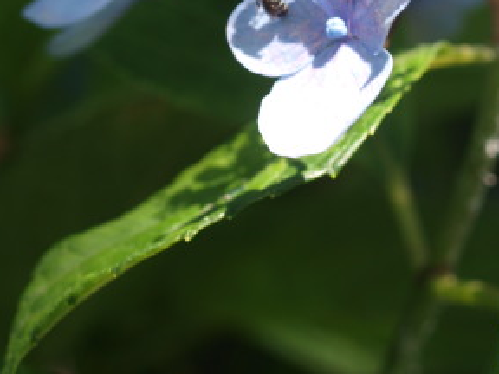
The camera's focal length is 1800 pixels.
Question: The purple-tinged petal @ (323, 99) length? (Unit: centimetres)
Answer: ~1.7 cm

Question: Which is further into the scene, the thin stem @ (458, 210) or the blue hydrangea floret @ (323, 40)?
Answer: the thin stem

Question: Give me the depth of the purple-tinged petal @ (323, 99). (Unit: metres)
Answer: ~0.206 m

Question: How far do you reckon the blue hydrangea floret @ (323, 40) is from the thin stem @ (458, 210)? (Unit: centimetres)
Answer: ~5.1 cm

